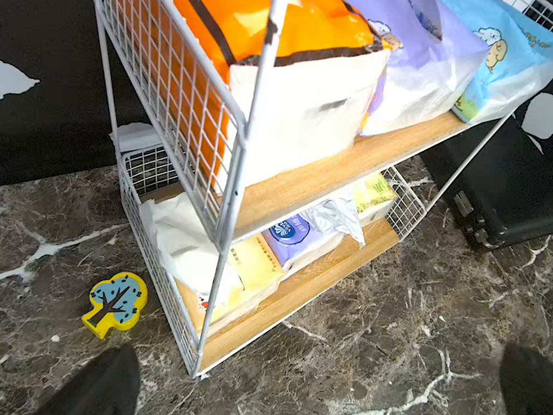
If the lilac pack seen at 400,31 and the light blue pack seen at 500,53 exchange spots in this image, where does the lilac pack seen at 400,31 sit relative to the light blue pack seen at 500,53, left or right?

right

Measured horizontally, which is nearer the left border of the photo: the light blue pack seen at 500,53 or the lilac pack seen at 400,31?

the lilac pack

